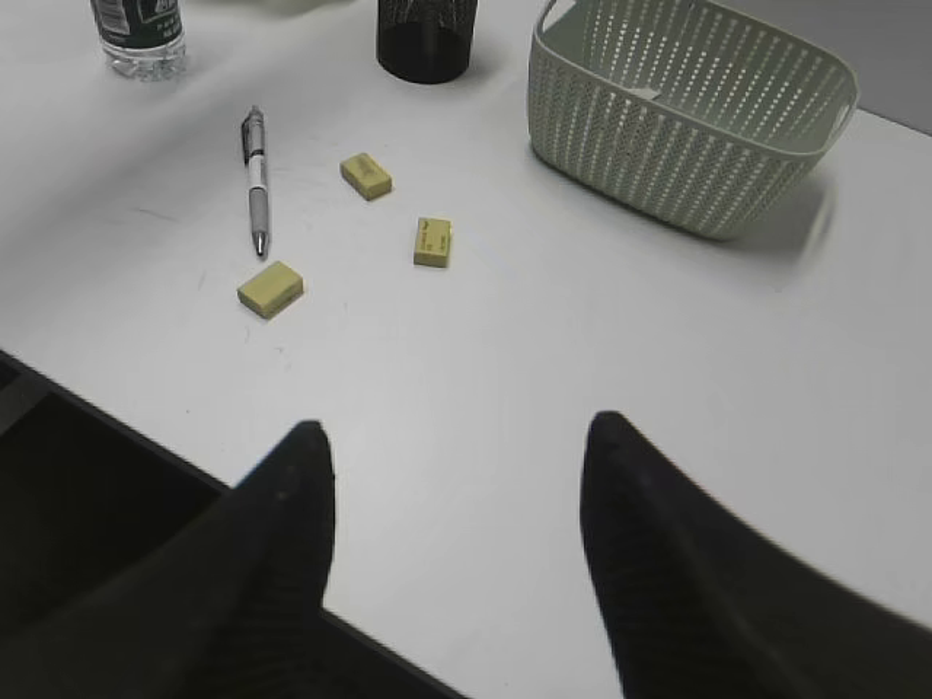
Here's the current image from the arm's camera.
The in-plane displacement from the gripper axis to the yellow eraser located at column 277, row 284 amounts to 4.0in left and 3.1in down.
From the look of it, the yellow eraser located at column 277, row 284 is 16.4in from the camera.
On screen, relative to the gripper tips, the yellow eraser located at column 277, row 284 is higher.
